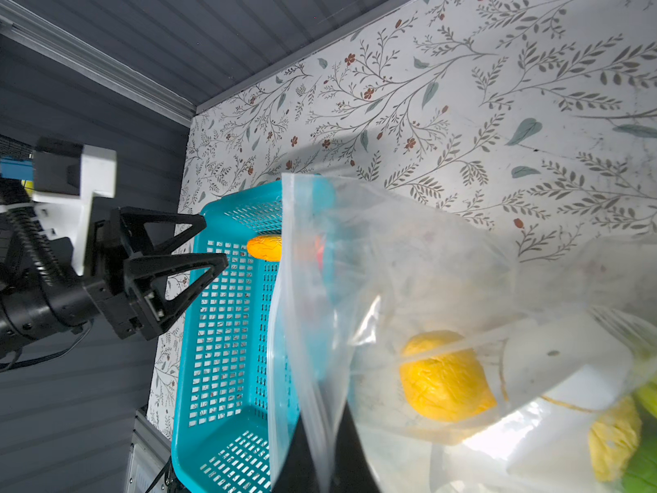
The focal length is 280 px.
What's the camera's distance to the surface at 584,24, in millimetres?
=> 257 mm
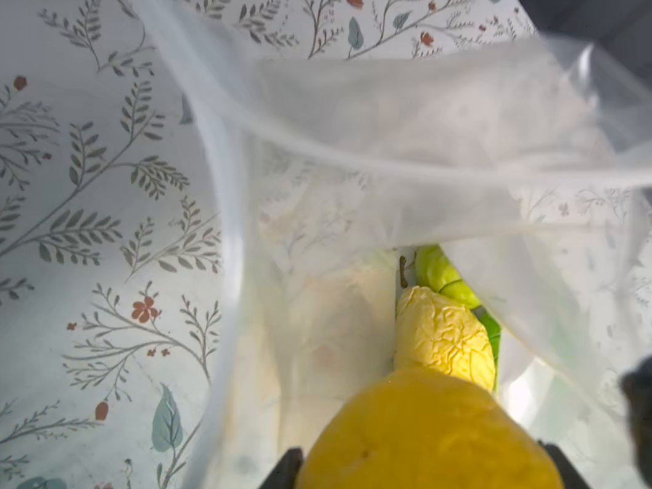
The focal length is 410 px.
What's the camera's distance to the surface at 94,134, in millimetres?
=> 287 mm
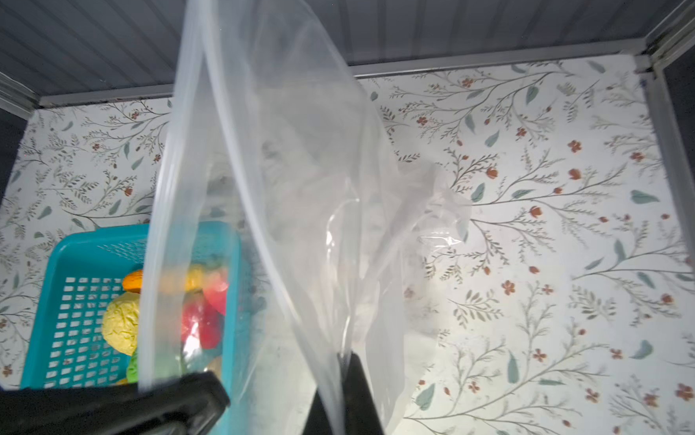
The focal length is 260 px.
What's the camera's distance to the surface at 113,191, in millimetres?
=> 473 mm
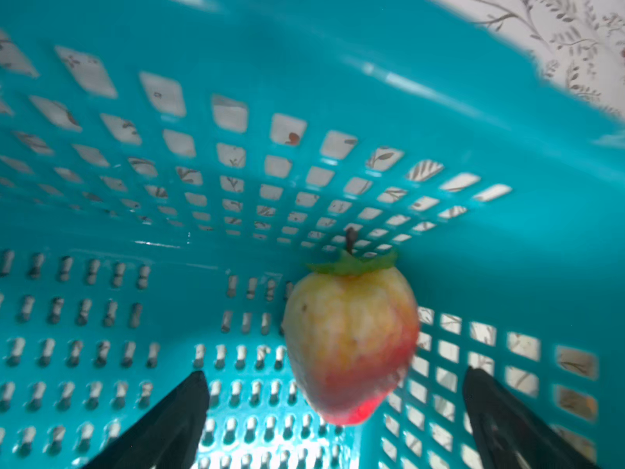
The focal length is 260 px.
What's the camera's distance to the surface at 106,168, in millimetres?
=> 89 mm
